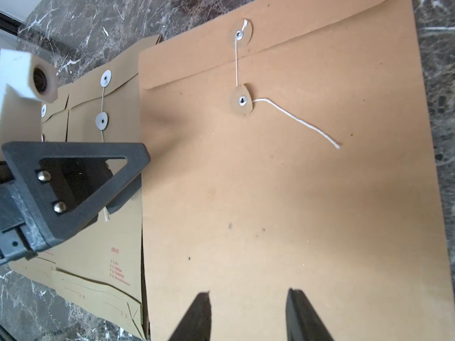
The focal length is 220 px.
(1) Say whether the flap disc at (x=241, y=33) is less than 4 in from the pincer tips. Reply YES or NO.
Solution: NO
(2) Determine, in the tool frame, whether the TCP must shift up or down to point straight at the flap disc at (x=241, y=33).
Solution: up
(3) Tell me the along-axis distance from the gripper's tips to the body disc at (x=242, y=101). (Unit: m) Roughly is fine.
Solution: ~0.14 m
